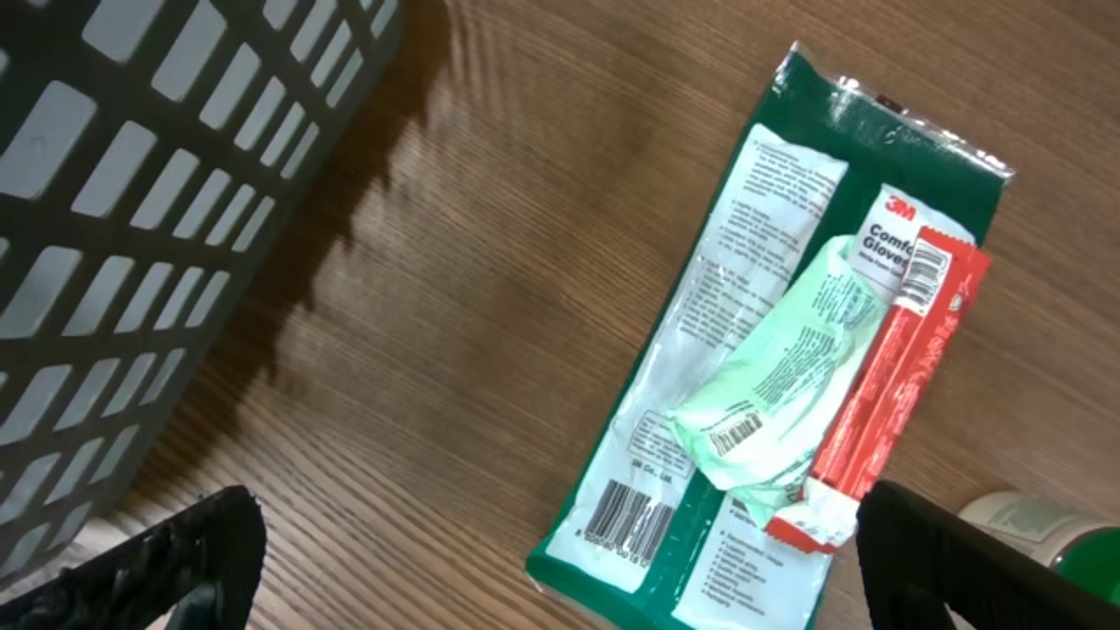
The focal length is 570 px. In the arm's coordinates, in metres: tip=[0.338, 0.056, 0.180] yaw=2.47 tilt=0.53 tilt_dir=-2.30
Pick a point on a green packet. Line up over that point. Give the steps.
Green packet: pixel (655, 553)
Going straight down, the gripper lands at: (546, 412)
Offset right in the picture ≈ 0.052 m
Offset up in the picture ≈ -0.066 m
Picture right, in the arm's axes = (cos(yaw), sin(yaw)) = (cos(2.47), sin(2.47)) = (-0.783, 0.622)
Picture up, in the arm's axes = (-sin(yaw), cos(yaw)) = (-0.622, -0.783)
Move = offset right × picture right + offset up × picture up = 0.052 × (-0.783, 0.622) + (-0.066) × (-0.622, -0.783) = (0.000, 0.084) m
Goal = tip + move = (0.338, 0.056) + (0.000, 0.084) = (0.338, 0.140) m
Length of the move = √(0.000² + 0.084²) = 0.084 m
Lined up before the move (within 0.02 m)? 0.084 ≥ 0.02, so no
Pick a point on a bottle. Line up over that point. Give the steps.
Bottle: pixel (1071, 541)
Going straight down, the gripper lands at: (546, 412)
Offset right in the picture ≈ 0.218 m
Offset up in the picture ≈ -0.046 m
Picture right, in the arm's axes = (cos(yaw), sin(yaw)) = (cos(2.47), sin(2.47)) = (-0.783, 0.622)
Picture up, in the arm's axes = (-sin(yaw), cos(yaw)) = (-0.622, -0.783)
Move = offset right × picture right + offset up × picture up = 0.218 × (-0.783, 0.622) + (-0.046) × (-0.622, -0.783) = (-0.142, 0.172) m
Goal = tip + move = (0.338, 0.056) + (-0.142, 0.172) = (0.196, 0.228) m
Length of the move = √((-0.142)² + 0.172²) = 0.223 m
Lined up before the move (within 0.02 m)? 0.223 ≥ 0.02, so no
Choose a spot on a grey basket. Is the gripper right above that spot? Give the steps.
Grey basket: pixel (181, 102)
Going straight down, the gripper lands at: (546, 412)
Offset right in the picture ≈ -0.112 m
Offset up in the picture ≈ 0.102 m
Picture right, in the arm's axes = (cos(yaw), sin(yaw)) = (cos(2.47), sin(2.47)) = (-0.783, 0.622)
Picture up, in the arm's axes = (-sin(yaw), cos(yaw)) = (-0.622, -0.783)
Move = offset right × picture right + offset up × picture up = -0.112 × (-0.783, 0.622) + 0.102 × (-0.622, -0.783) = (0.024, -0.150) m
Goal = tip + move = (0.338, 0.056) + (0.024, -0.150) = (0.362, -0.094) m
Length of the move = √(0.024² + (-0.150)²) = 0.152 m
Lined up (within 0.02 m)? 0.152 ≥ 0.02, so no
